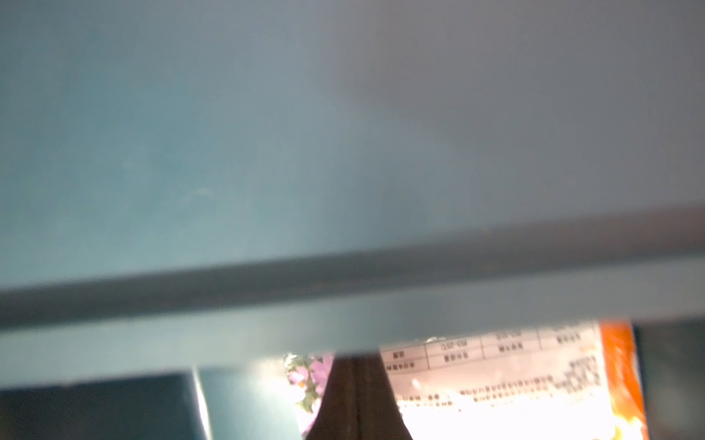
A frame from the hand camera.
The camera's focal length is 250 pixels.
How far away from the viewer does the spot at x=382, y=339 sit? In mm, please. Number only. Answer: 69
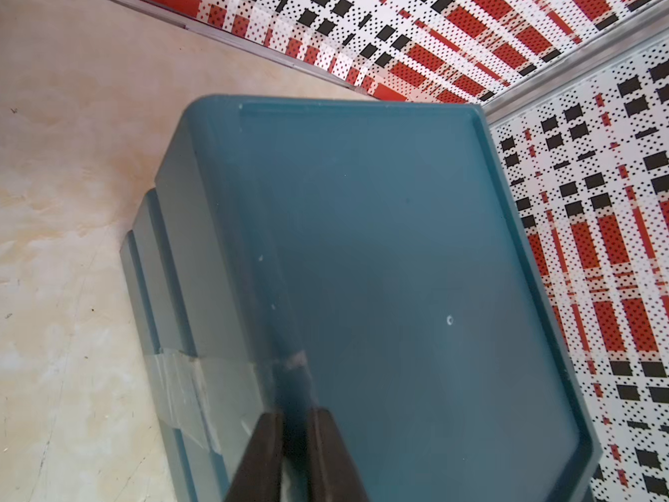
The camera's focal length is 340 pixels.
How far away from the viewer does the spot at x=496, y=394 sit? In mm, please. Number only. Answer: 165
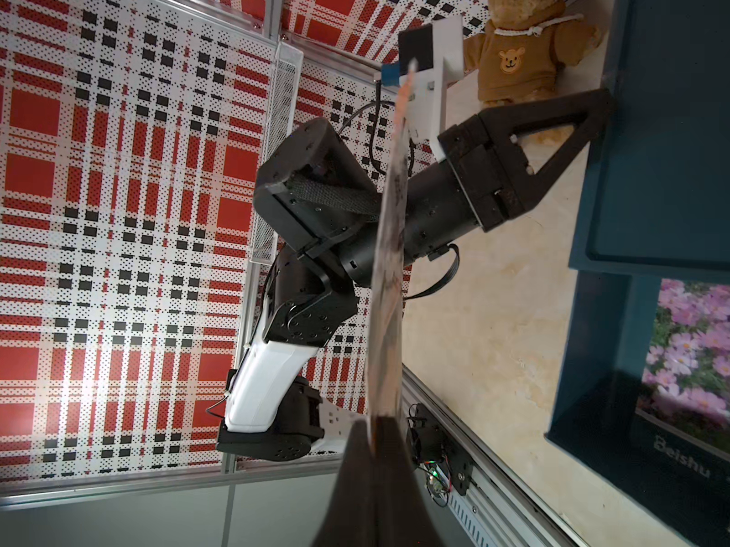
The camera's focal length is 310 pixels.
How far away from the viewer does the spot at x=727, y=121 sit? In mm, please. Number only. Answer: 143
